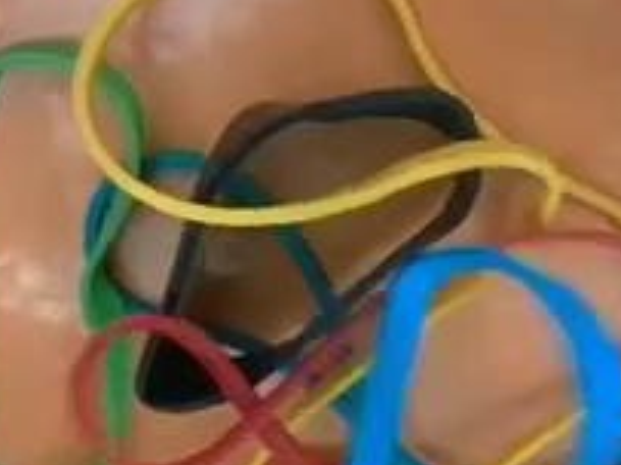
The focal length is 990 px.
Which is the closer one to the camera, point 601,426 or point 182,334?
point 182,334

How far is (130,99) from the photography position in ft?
0.462

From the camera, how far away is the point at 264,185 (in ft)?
0.460

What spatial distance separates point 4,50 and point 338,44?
0.150ft

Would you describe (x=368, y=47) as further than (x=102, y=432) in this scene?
No

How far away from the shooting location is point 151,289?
0.498ft

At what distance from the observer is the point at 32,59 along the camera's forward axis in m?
0.140

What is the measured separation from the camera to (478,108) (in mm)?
141

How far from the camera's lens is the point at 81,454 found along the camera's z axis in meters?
0.161

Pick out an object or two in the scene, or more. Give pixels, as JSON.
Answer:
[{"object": "blue rubber band", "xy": [490, 399]}]

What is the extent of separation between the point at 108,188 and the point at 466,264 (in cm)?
5.3

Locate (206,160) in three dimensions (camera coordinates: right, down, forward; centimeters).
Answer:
(-1.4, -1.0, 14.1)

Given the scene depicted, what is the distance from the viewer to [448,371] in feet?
0.503

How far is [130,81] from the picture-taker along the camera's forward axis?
0.467 feet

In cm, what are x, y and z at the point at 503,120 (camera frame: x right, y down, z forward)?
(2.7, -1.5, 14.1)

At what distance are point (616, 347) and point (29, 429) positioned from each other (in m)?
0.095

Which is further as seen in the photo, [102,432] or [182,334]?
[102,432]

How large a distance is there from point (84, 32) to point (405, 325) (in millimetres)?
61
